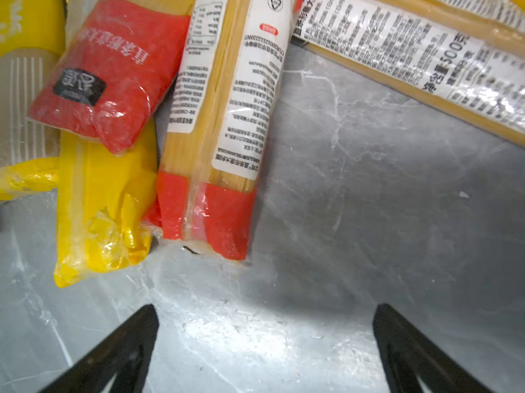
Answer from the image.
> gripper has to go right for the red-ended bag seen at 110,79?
No.
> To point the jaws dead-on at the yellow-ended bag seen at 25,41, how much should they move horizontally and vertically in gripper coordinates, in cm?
The gripper should go 21.9 centimetres to the left and 11.0 centimetres up.
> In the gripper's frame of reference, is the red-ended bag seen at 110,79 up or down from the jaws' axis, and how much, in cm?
In the tool frame, the vertical correction needed to align with the red-ended bag seen at 110,79 is 8.3 centimetres up.
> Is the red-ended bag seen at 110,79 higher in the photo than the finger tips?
Yes.
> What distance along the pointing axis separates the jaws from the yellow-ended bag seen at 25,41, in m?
That'd be 0.182 metres.
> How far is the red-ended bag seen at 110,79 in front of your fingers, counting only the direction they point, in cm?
Looks like 10.6 centimetres.
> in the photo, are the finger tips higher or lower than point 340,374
The finger tips are higher in the photo.
